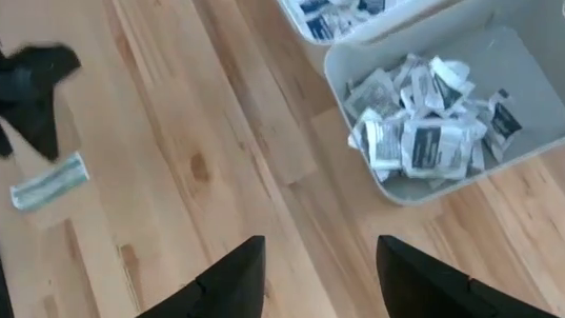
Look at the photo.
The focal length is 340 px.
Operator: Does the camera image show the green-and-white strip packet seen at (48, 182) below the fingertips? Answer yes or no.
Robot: No.
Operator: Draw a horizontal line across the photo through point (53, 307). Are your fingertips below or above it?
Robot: Above.
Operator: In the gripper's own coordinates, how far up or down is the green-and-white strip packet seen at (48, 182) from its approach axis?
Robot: 0.070 m down.
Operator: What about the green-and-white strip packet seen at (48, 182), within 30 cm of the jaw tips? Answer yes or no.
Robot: No.
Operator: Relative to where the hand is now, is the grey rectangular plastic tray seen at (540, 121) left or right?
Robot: Right.
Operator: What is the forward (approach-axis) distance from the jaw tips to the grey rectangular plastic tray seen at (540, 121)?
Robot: 0.205 m.
